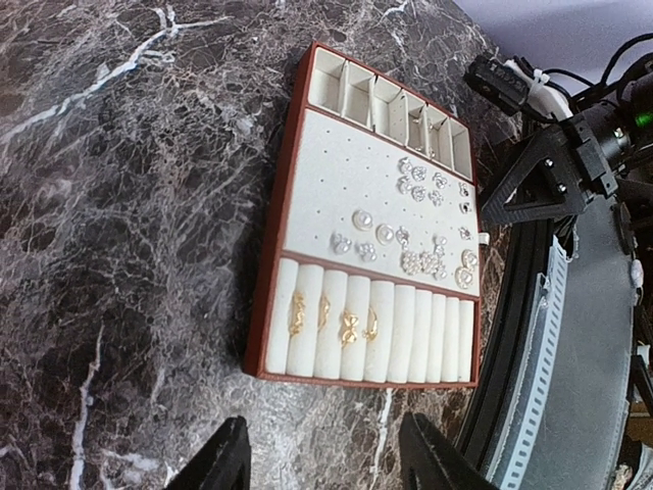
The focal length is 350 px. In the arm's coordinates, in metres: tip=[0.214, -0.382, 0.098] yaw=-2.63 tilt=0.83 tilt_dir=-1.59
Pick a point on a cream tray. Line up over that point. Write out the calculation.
Cream tray: pixel (306, 184)
Going straight down, the gripper lands at: (244, 394)
Offset right in the picture ≈ 0.024 m
Offset up in the picture ≈ 0.108 m
Picture right, in the arm's axes = (cos(yaw), sin(yaw)) = (cos(-2.63), sin(-2.63)) = (-0.872, -0.490)
Picture up, in the arm's axes = (-sin(yaw), cos(yaw)) = (0.490, -0.872)
Move = offset right × picture right + offset up × picture up = 0.024 × (-0.872, -0.490) + 0.108 × (0.490, -0.872) = (0.032, -0.106) m
New position = tip + move = (0.214, -0.382) + (0.032, -0.106) = (0.246, -0.488) m
Length of the move = √(0.032² + (-0.106)²) = 0.111 m
Already lined up (within 0.02 m)? 0.111 ≥ 0.02, so no
